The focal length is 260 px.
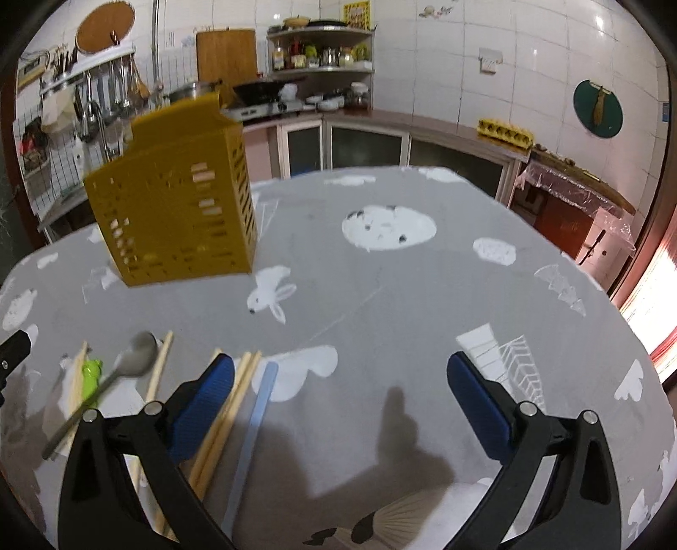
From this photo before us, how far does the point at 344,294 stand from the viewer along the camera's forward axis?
20.9 centimetres

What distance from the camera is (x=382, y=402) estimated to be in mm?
141

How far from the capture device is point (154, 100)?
90.5cm

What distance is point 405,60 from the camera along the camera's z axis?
4.069 ft

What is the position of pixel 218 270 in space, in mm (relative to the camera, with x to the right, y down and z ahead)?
(-111, -7, 223)

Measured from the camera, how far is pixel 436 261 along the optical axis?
0.242m

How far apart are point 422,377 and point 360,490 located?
81 mm

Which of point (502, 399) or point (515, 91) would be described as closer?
point (502, 399)

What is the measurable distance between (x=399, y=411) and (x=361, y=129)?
53.03 inches

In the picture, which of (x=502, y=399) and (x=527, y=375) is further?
(x=527, y=375)

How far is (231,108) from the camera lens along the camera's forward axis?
48.13 inches

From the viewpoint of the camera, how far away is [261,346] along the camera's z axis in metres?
0.171

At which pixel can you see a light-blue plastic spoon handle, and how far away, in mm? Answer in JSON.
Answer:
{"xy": [254, 427], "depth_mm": 127}

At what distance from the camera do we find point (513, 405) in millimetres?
63

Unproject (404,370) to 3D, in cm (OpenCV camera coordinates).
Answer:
(4.2, 6.0, 15.8)

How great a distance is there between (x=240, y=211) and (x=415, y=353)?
0.571 ft

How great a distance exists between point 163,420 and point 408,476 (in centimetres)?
12.0
